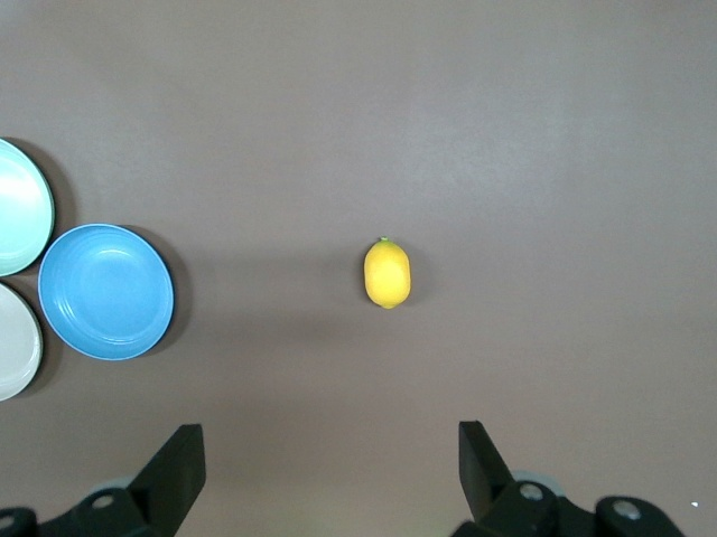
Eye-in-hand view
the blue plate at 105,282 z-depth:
0.62 metres
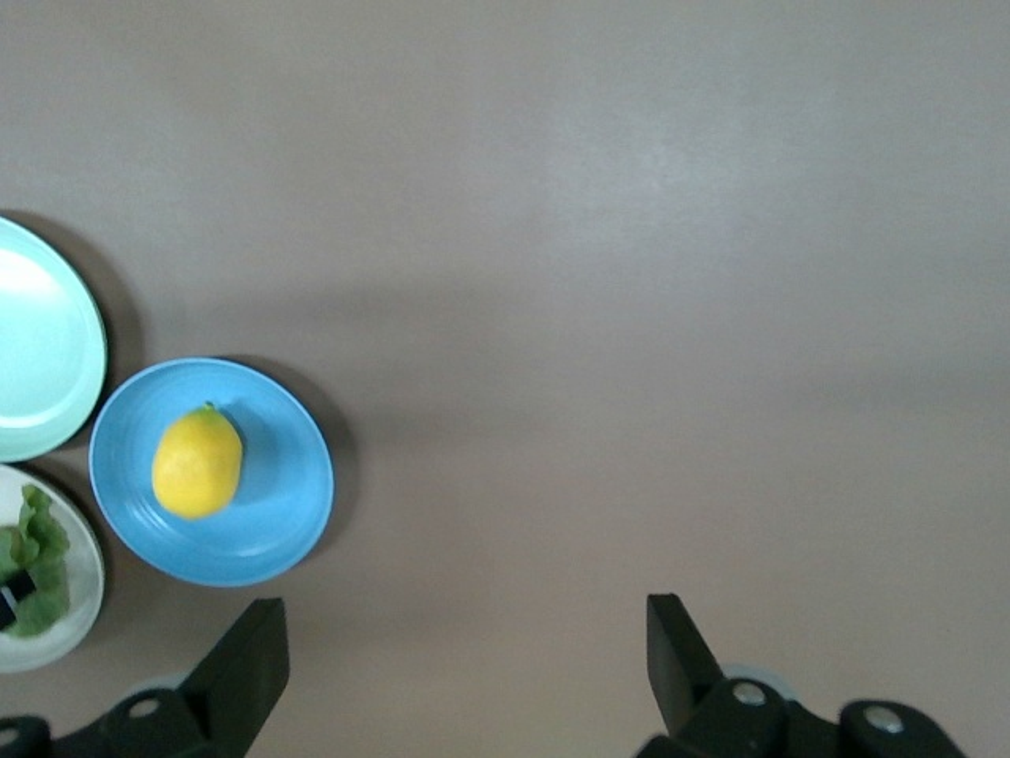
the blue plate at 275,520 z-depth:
0.52 metres
